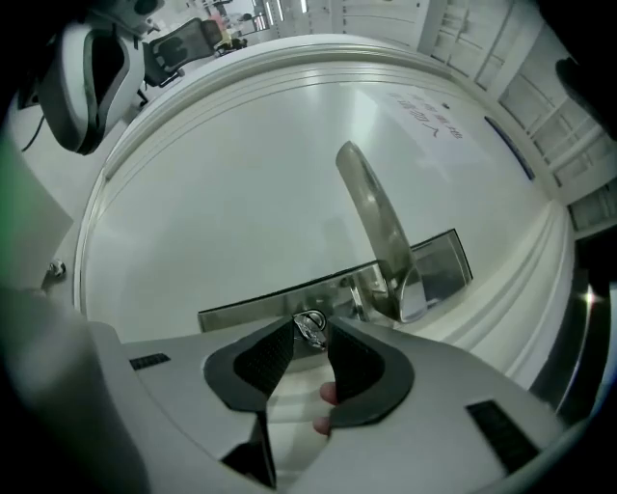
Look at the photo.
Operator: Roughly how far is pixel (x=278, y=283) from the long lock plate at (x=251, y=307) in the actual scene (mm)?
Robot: 39 mm
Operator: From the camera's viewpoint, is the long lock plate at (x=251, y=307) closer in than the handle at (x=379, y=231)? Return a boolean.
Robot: False
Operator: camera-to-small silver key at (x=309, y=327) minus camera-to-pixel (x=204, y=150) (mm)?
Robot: -91 mm
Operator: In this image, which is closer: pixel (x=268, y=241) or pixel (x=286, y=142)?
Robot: Pixel (x=268, y=241)
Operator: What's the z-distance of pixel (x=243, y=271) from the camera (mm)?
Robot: 153 mm
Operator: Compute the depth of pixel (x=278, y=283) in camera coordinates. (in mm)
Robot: 147 mm
